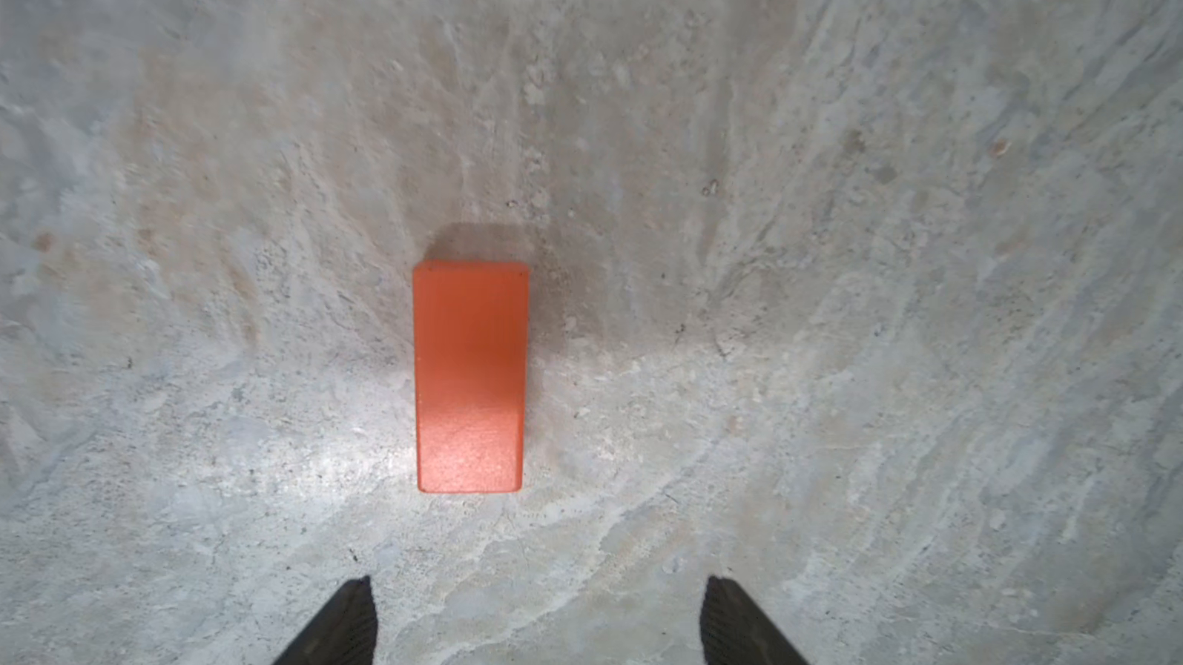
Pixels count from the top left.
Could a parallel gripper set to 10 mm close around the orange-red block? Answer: No.
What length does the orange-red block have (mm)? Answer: 61 mm.
